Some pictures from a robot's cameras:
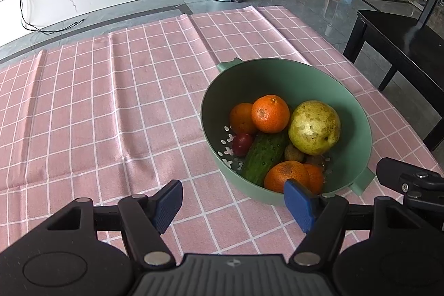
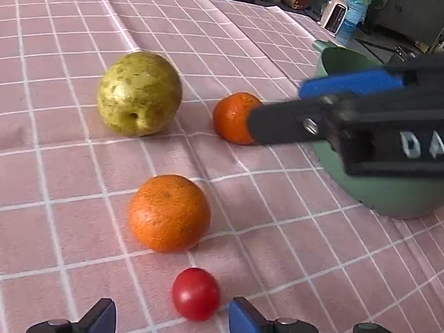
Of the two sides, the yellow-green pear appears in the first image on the right.
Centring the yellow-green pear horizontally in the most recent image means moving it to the right.
